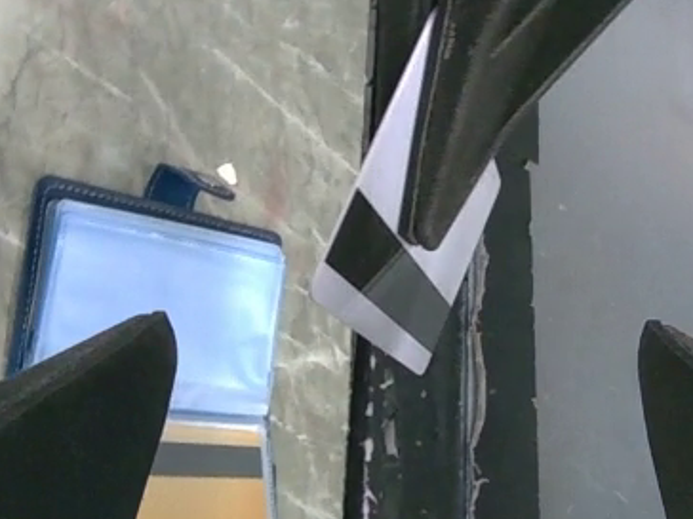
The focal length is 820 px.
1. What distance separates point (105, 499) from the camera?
12.5 centimeters.
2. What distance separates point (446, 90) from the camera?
13.7 centimeters.
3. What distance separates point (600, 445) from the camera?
48.0 centimeters.
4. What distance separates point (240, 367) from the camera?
33.7 centimeters.
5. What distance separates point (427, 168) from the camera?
14.4 centimeters.
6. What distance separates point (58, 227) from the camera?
30.1 centimeters.
